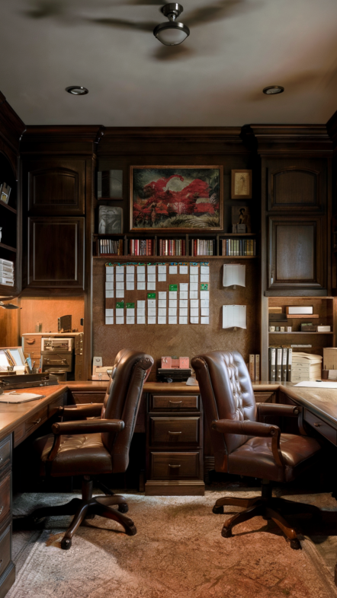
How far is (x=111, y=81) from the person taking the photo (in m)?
3.25

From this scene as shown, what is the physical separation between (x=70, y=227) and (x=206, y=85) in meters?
1.60

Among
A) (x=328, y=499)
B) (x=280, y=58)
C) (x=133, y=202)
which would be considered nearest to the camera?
(x=280, y=58)

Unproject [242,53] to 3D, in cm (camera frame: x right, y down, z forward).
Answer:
(45, -148, 287)

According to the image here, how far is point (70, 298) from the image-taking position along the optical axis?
173 inches

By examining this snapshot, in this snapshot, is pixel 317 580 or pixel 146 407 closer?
pixel 317 580

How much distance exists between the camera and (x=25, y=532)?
120 inches

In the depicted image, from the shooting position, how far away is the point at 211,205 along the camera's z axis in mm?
4227

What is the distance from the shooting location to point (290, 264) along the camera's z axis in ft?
13.3

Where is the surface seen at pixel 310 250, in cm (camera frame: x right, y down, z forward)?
(121, -41, 405)

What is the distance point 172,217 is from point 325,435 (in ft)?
7.55

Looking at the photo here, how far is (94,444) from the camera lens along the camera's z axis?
309 cm

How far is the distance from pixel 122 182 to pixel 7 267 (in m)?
1.25

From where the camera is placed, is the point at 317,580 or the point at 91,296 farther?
the point at 91,296

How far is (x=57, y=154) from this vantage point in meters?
4.11

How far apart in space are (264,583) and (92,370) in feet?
7.34

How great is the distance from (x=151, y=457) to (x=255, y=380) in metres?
1.09

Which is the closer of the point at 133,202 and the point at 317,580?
the point at 317,580

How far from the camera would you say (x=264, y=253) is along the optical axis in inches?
159

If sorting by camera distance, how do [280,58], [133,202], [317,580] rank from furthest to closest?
[133,202], [280,58], [317,580]

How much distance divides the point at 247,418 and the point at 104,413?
0.98m

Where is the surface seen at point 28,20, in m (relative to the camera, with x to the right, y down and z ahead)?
(-0.74, -1.48, 2.54)

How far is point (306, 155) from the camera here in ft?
13.3
